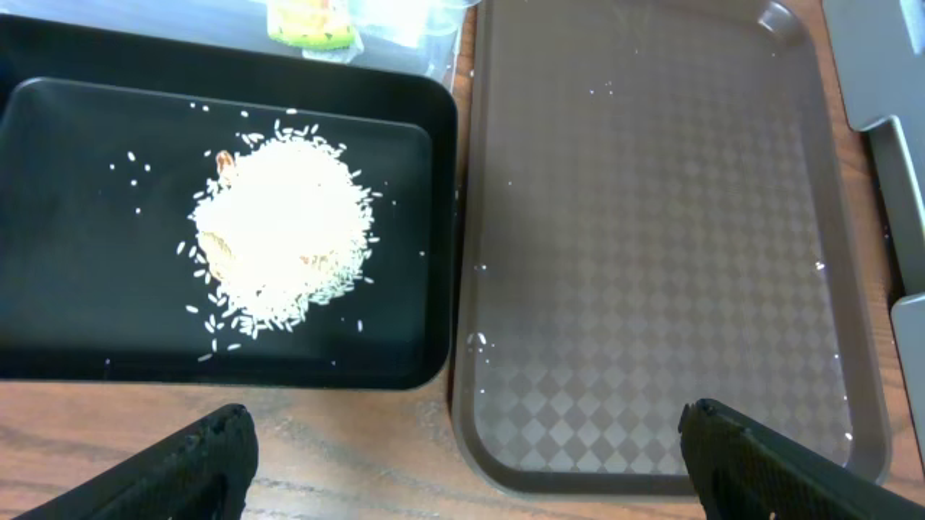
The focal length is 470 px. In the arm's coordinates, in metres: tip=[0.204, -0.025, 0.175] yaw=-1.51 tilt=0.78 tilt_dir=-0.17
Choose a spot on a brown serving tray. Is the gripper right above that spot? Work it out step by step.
Brown serving tray: at (659, 288)
Where the gripper would land: (392, 413)
Offset right in the image ≈ 0.178 m
Offset up in the image ≈ 0.083 m
Image right, in the arm's axes = (cos(yaw), sin(yaw)) = (cos(-1.51), sin(-1.51)) = (0.061, -0.998)
Image up, in the arm's axes = (-sin(yaw), cos(yaw)) = (0.998, 0.061)
Move = offset right × image right + offset up × image up = 0.178 × (0.061, -0.998) + 0.083 × (0.998, 0.061) = (0.094, -0.173) m
Goal = tip + move = (0.204, -0.025) + (0.094, -0.173) = (0.298, -0.198) m
Distance to move = √(0.094² + (-0.173)²) = 0.197 m
Lined up (within 0.02 m)? 0.197 ≥ 0.02, so no
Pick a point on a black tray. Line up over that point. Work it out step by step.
Black tray: at (101, 88)
Where the gripper would land: (392, 413)
Offset right in the image ≈ -0.187 m
Offset up in the image ≈ 0.189 m
Image right, in the arm's axes = (cos(yaw), sin(yaw)) = (cos(-1.51), sin(-1.51)) = (0.061, -0.998)
Image up, in the arm's axes = (-sin(yaw), cos(yaw)) = (0.998, 0.061)
Move = offset right × image right + offset up × image up = -0.187 × (0.061, -0.998) + 0.189 × (0.998, 0.061) = (0.177, 0.198) m
Goal = tip + move = (0.204, -0.025) + (0.177, 0.198) = (0.381, 0.173) m
Distance to move = √(0.177² + 0.198²) = 0.266 m
Lined up already (within 0.02 m)? 0.266 ≥ 0.02, so no
